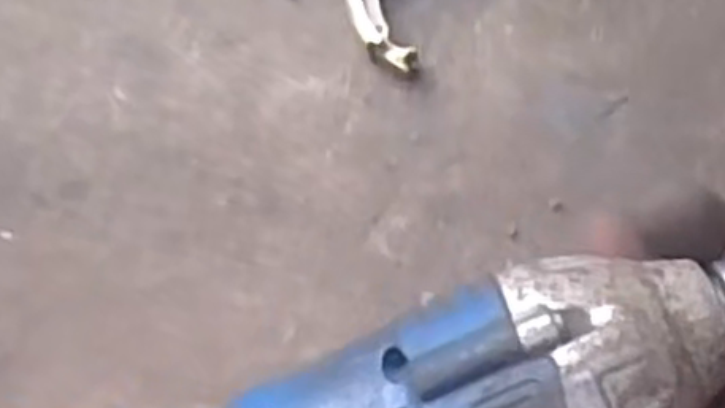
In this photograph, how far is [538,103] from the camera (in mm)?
457

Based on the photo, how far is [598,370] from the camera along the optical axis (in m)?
0.236

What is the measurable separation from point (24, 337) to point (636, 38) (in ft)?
0.909

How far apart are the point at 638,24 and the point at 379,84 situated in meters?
0.113

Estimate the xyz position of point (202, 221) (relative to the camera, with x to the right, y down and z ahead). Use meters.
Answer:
(-0.064, 0.007, 0.460)

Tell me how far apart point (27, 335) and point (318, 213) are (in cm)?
12.3

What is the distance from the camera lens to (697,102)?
45.0 centimetres

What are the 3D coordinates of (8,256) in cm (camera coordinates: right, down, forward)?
(-14.1, 2.1, 46.7)

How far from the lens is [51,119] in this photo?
477mm

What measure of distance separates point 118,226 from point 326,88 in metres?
0.101

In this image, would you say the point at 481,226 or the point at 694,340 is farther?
the point at 481,226

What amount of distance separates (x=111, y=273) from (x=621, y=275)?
0.260 meters

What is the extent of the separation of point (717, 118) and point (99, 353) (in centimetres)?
26.7

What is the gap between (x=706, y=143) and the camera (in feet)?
1.460

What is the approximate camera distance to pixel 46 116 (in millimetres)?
478

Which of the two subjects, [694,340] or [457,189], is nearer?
[694,340]

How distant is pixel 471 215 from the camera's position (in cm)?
44.8

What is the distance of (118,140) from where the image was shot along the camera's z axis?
469 mm

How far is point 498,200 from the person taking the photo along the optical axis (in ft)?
1.470

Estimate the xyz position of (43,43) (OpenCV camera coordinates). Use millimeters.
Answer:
(-132, -67, 486)
